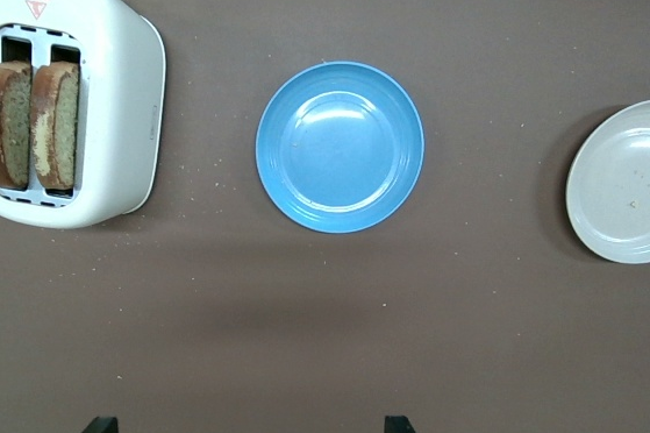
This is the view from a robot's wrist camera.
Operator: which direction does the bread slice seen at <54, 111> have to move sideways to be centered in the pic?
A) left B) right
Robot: B)
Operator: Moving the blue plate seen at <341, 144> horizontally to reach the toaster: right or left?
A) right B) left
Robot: B)
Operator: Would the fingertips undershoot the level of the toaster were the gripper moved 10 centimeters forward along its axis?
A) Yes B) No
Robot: A)
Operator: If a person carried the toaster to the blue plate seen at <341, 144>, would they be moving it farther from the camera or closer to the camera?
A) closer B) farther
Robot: B)
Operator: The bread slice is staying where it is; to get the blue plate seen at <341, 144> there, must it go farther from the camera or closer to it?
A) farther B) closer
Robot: B)
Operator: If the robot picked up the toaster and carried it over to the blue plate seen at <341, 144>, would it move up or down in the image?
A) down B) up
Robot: A)
